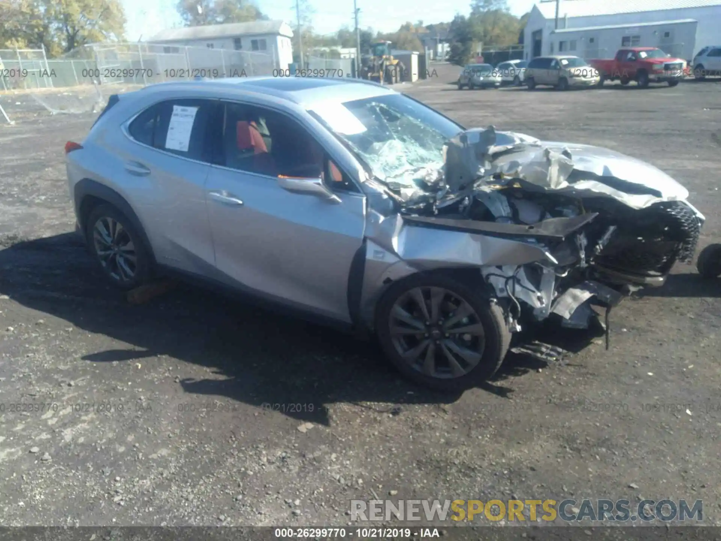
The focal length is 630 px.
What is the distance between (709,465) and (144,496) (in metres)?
2.84

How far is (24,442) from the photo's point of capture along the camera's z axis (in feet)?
11.8

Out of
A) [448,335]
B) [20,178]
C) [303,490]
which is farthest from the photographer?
[20,178]

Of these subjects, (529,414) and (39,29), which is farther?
(39,29)

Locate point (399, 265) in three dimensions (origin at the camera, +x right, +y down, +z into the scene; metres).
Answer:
(0.24, -0.03, 3.82)

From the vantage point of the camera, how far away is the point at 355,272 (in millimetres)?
3963

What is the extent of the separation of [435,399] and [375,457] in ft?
2.16

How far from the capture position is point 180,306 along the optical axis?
209 inches

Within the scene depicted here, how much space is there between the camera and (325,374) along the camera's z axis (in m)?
4.17

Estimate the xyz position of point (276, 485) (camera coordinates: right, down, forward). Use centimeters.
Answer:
(-42, 108, 318)

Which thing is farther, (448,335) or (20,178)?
(20,178)

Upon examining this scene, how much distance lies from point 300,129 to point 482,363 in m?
1.93

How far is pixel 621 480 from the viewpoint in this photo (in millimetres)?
3121

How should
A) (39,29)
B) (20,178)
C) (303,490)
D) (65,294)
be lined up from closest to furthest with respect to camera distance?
(303,490) → (65,294) → (20,178) → (39,29)

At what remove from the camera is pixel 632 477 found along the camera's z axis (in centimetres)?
314

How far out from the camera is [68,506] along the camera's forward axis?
310 cm

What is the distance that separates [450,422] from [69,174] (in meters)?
4.07

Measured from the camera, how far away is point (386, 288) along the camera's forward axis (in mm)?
3941

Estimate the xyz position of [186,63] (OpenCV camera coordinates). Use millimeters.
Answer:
(-9877, -11756, 36000)

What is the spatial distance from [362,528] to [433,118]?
3.41 meters

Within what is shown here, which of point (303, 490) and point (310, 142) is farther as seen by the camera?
point (310, 142)

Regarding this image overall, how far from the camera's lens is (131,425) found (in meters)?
3.72

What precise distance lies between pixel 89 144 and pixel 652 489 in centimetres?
492
